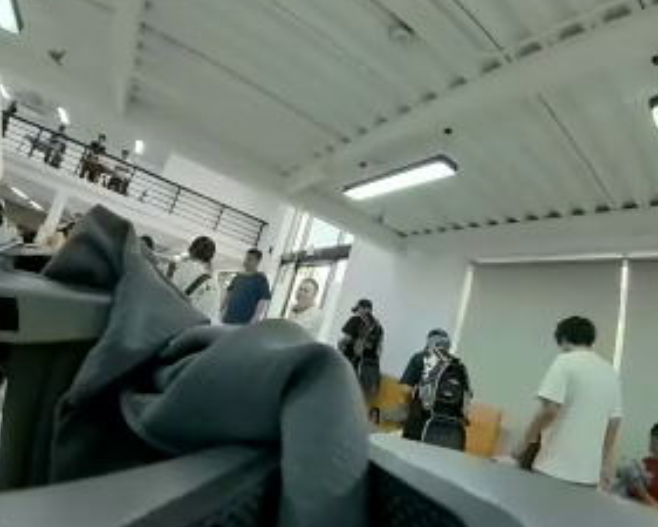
Query: Tell me how far into the scene the surface at (x=228, y=113) sits, measured from the camera. Report lengths in m.
Result: 2.9 m
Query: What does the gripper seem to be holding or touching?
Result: A grey piece of fabric
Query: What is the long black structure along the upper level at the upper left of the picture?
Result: A metal railing
Query: Please determine how far apart the surface at (x=509, y=357) and the cloth near (x=249, y=425) are. Report lengths in m.
Result: 3.8 m
Query: Please identify which of the surface at (x=364, y=29) and the cloth near (x=249, y=425) is nearest the camera.
Result: the cloth near (x=249, y=425)
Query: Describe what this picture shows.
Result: A tilted view of a large white indoor space with people standing around, an upper level with more people, a ribbed ceiling with lights, and grey fabric close to the camera.
